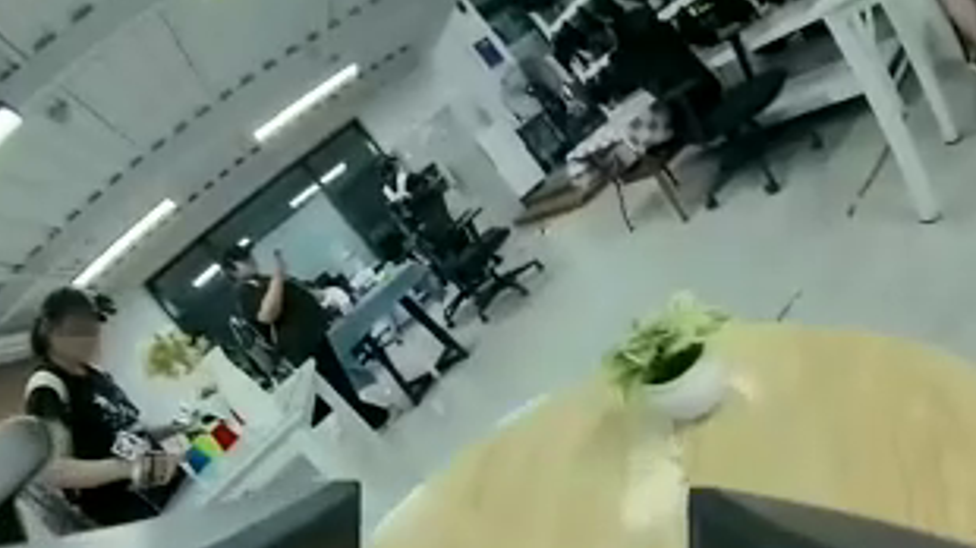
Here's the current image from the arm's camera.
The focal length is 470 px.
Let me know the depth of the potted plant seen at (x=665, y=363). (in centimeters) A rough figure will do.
30 centimeters

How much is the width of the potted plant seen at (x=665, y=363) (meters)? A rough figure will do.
0.07 meters

